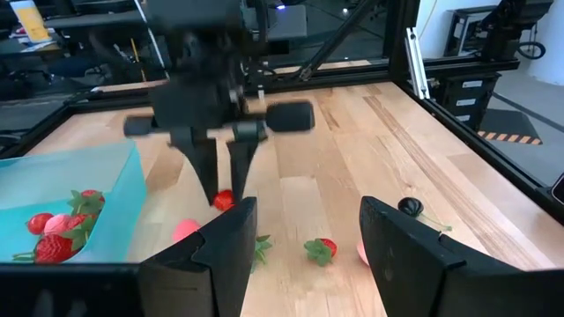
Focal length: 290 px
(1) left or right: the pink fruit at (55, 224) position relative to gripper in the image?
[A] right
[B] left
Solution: [B] left
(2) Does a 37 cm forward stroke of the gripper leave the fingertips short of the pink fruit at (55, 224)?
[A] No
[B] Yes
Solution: [A] No
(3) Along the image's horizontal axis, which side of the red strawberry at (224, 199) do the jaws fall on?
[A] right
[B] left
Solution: [A] right
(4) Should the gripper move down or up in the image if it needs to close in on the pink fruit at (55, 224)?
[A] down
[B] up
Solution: [A] down
